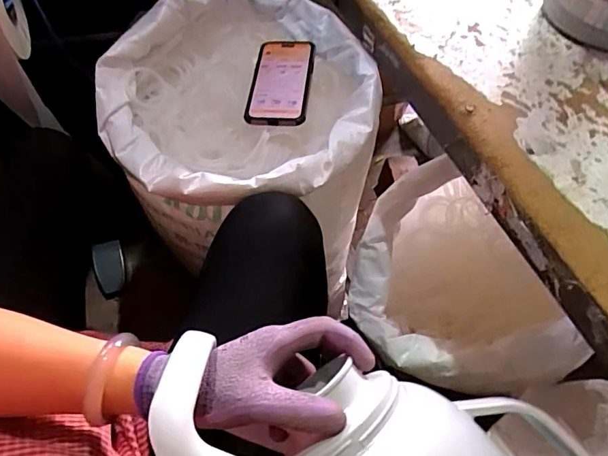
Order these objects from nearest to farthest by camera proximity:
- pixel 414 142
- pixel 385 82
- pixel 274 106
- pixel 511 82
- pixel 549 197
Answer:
pixel 549 197 → pixel 511 82 → pixel 274 106 → pixel 385 82 → pixel 414 142

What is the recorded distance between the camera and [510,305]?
0.735 metres

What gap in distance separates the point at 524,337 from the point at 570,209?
0.266 m

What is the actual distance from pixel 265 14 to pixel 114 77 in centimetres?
23.5

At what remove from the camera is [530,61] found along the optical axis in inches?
21.60

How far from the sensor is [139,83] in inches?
25.25

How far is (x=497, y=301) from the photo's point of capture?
74.6 centimetres

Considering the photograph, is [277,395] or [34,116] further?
[34,116]

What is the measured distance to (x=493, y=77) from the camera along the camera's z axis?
1.726 feet

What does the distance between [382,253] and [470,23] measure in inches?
13.12

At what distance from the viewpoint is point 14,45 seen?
0.554 m

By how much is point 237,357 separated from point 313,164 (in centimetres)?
28.6

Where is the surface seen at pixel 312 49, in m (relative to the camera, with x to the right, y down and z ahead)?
(0.012, -0.256, 0.652)

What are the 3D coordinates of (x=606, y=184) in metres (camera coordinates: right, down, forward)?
(0.290, -0.042, 0.454)

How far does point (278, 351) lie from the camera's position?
0.326 m

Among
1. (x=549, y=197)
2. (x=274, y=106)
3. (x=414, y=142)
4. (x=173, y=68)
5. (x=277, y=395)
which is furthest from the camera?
(x=414, y=142)

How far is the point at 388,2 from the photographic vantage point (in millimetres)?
585

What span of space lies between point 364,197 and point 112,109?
739 mm

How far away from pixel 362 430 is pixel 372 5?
51.0 cm

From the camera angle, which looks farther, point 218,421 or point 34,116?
point 34,116

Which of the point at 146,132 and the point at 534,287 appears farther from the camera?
the point at 534,287

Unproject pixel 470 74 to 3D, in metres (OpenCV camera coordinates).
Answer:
(0.188, -0.174, 0.524)

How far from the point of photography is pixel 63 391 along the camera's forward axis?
0.324 meters
